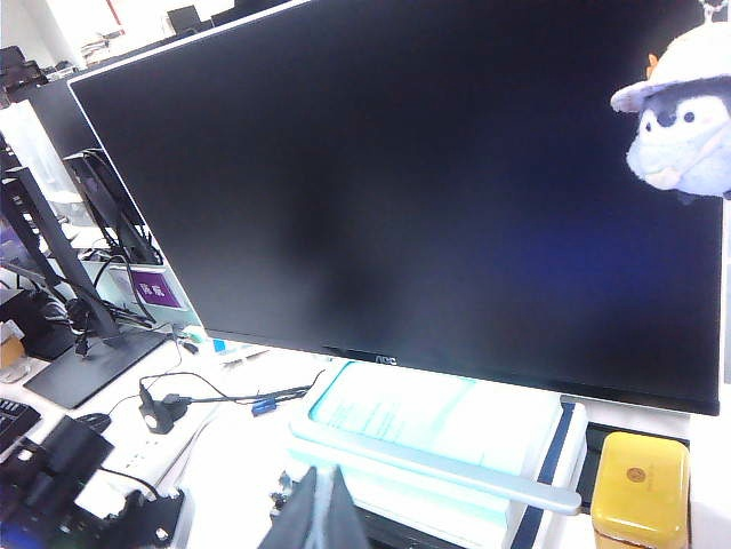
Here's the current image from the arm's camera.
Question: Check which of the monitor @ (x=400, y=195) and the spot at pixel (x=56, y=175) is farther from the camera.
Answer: the spot at pixel (x=56, y=175)

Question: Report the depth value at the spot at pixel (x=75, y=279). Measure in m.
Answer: about 1.063 m

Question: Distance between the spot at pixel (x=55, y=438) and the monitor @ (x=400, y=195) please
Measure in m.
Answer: about 0.387 m

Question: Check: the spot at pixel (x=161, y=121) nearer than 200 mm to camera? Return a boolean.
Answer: false

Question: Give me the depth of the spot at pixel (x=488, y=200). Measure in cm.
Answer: about 34.2 cm

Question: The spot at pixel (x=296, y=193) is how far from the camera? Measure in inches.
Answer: about 16.8 in

